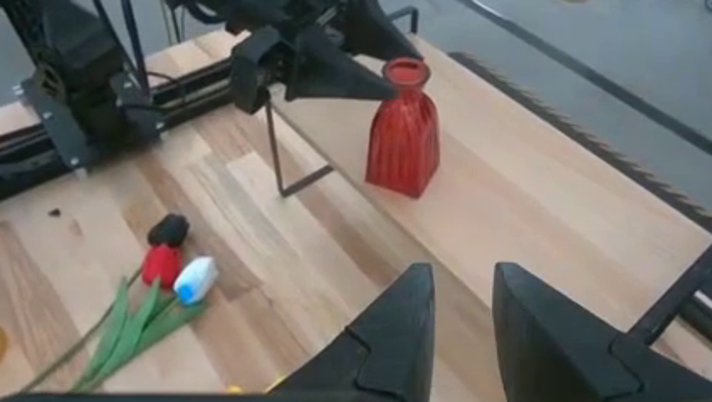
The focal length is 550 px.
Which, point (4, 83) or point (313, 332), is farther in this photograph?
point (4, 83)

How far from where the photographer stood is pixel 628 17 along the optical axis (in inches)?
96.39

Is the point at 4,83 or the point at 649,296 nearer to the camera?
the point at 649,296

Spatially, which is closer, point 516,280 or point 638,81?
point 516,280

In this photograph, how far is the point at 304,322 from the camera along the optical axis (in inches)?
22.16

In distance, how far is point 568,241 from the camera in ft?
1.422

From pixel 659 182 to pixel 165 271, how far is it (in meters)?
1.722

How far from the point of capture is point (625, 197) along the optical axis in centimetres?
46.1

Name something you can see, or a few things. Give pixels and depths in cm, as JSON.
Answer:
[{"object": "vase", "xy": [402, 137], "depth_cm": 43.3}]

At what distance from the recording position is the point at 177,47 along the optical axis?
2.880 feet

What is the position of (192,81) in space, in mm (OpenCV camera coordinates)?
(-232, -171, 804)

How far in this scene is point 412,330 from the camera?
7.5cm

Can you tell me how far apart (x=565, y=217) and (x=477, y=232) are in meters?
0.079

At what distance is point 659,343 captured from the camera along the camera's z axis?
0.522 metres

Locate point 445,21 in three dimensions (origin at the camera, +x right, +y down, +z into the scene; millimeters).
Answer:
(419, -832, 2479)

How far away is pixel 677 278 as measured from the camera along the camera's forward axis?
1.325ft

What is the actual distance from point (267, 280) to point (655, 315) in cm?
38.2

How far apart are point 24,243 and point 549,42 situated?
87.72 inches
